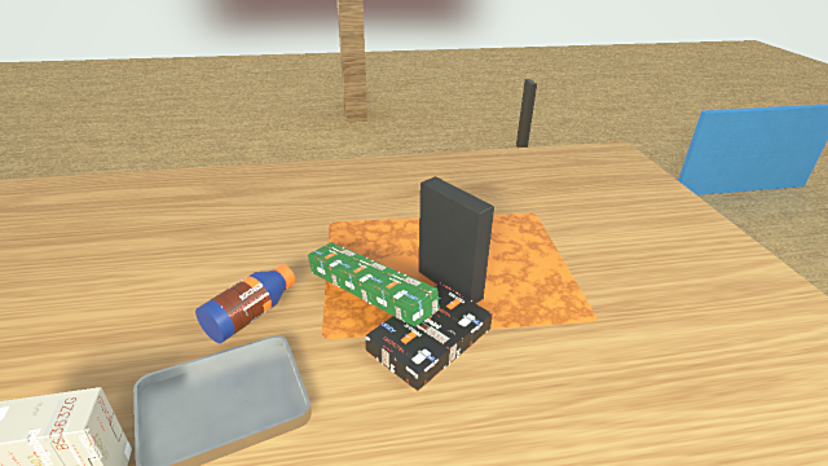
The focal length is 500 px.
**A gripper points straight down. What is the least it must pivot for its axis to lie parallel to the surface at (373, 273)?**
81°

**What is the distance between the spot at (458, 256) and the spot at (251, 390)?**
27 centimeters

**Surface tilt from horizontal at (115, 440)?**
90°

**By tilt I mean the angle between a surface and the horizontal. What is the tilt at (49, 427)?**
0°

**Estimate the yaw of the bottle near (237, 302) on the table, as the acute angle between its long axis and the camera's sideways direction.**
54°

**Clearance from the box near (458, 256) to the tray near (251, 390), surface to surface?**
20 centimeters

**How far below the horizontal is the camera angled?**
34°

